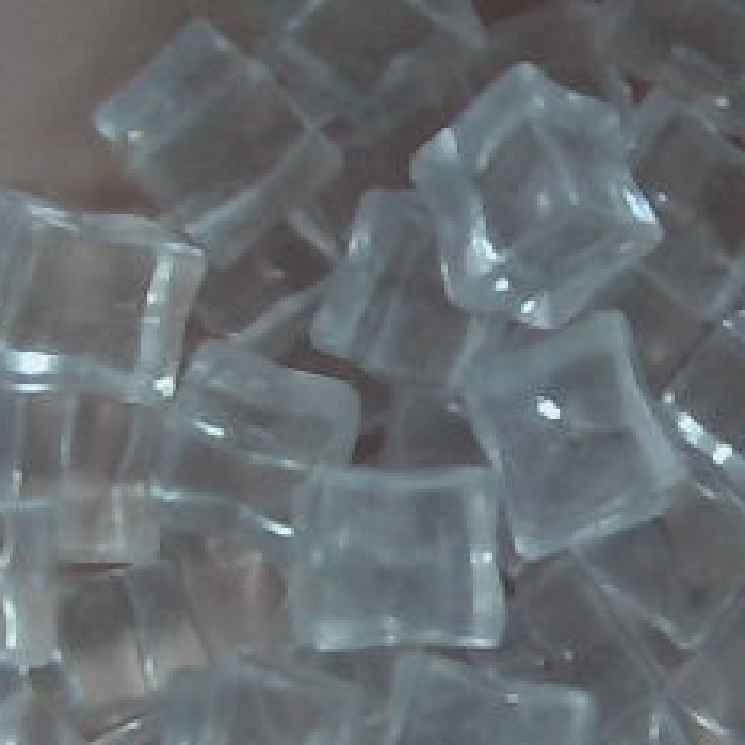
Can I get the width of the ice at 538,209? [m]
About 0.030 m, judging by the image.
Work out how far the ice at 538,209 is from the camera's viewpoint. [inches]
I'd say 7.5 in.
